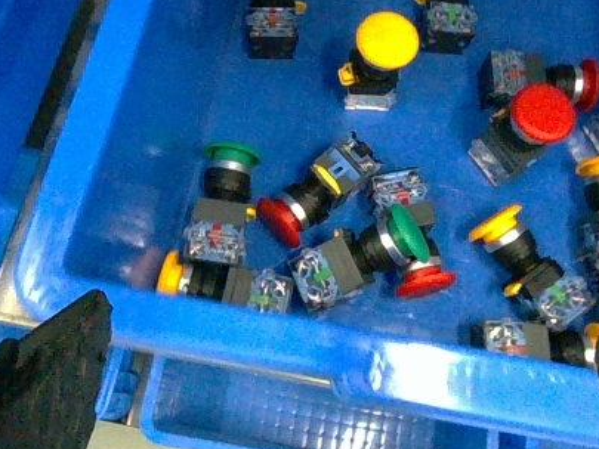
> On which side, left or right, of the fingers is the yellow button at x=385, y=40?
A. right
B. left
A
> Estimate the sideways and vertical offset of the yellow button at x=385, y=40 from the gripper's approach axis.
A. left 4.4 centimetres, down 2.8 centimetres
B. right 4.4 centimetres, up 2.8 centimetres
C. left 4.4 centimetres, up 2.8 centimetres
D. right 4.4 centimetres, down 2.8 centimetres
D
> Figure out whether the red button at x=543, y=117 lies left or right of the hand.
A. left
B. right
B
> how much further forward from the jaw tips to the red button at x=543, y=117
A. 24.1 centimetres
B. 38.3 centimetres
A
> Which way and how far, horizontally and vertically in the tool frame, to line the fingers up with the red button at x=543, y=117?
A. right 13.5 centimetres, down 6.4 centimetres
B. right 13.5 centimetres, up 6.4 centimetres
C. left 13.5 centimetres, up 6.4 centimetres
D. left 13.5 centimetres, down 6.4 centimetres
A
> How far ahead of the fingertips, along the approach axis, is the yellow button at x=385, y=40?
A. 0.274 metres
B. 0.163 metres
A
